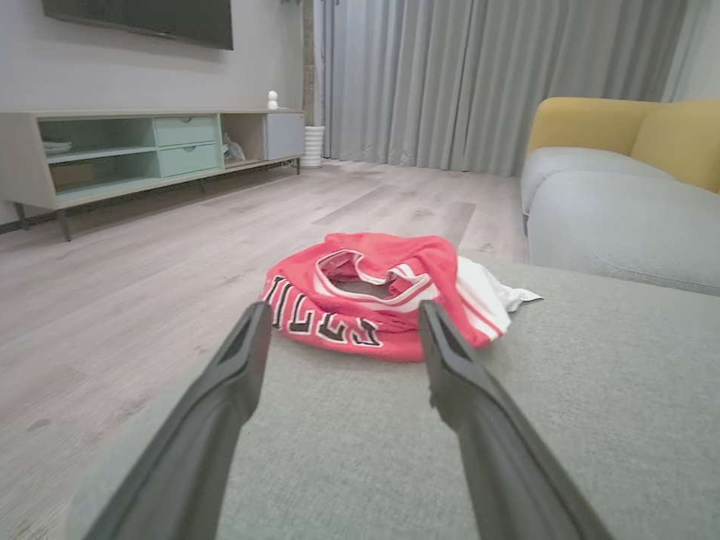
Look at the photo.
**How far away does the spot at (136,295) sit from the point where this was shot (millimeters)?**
About 1114 millimeters

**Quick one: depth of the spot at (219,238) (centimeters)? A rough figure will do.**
About 160 centimeters

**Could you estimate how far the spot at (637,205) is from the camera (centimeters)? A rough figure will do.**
About 89 centimeters

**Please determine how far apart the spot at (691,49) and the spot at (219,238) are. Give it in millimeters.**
About 3379 millimeters

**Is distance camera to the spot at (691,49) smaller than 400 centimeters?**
Yes

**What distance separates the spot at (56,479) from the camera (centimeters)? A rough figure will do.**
About 55 centimeters

